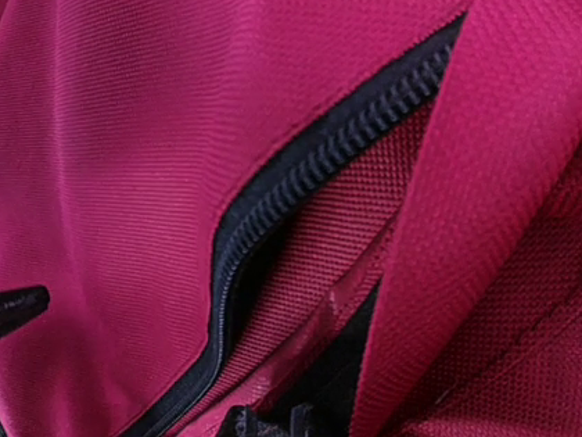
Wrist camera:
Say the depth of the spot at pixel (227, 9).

Roughly 8.9 cm.

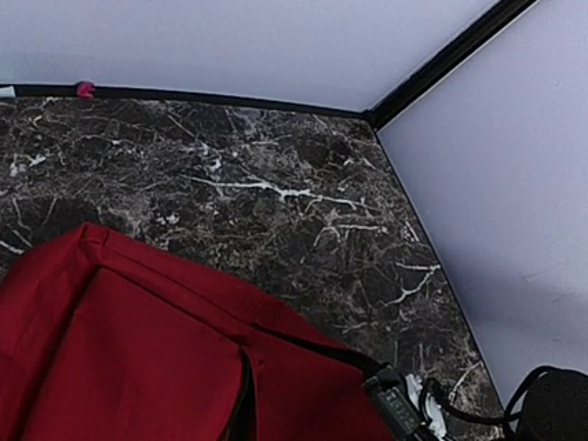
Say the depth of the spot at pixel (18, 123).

Roughly 43.3 cm.

